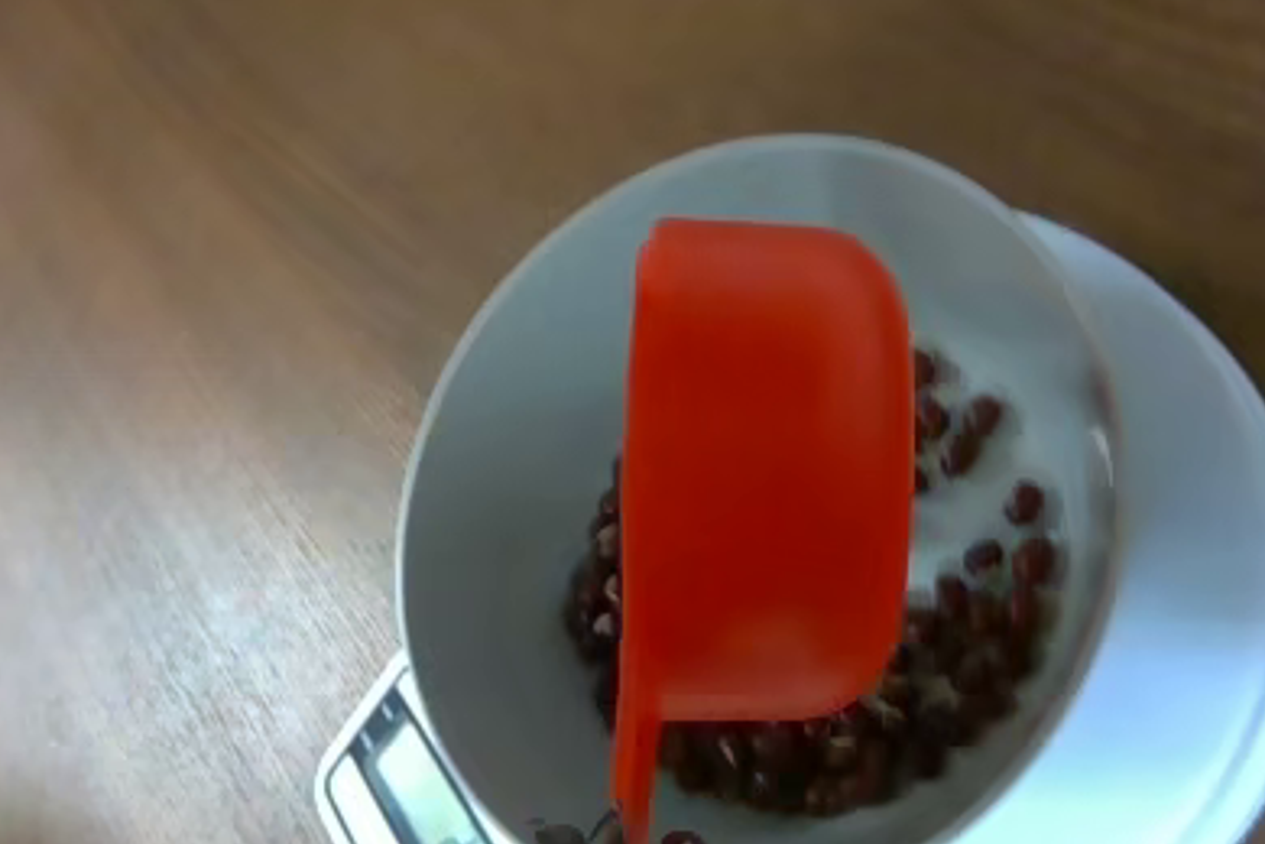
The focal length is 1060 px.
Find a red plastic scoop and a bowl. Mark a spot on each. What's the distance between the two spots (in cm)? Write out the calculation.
Red plastic scoop: pixel (767, 469), depth ≈ 10.6 cm
Bowl: pixel (514, 452), depth ≈ 20.1 cm
Difference across the image ≈ 3.7 cm
Depth difference = 20.1 − 10.6 = 9.5 cm
Distance = √(difference across the image² + depth difference²) = √(3.7² + 9.5²) = 10.2 cm
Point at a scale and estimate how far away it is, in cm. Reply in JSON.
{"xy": [1127, 809], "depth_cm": 16.3}
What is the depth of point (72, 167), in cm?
46.8
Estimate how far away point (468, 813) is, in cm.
24.8
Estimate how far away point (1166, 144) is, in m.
0.226
